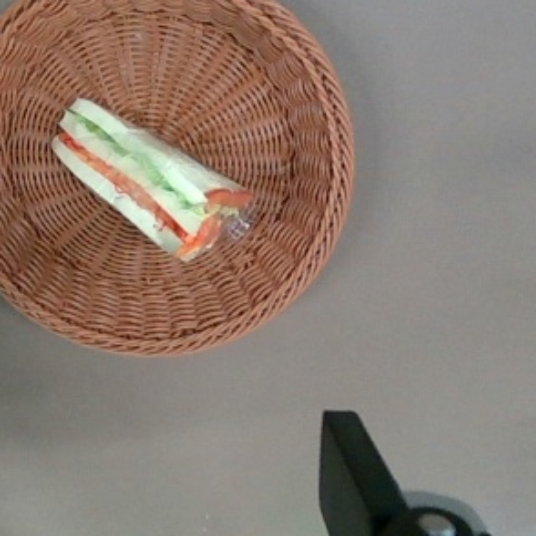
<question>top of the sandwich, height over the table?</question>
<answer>12.9 cm</answer>
